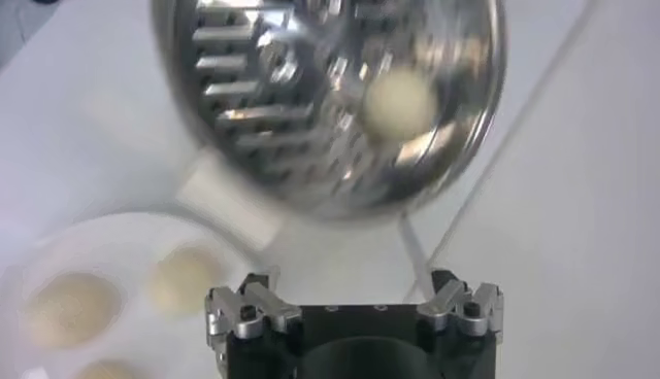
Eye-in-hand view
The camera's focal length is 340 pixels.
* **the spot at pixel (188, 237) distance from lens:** 410 mm
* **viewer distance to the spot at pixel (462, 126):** 330 mm
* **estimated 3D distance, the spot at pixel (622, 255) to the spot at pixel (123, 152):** 947 mm
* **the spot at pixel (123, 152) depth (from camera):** 398 mm
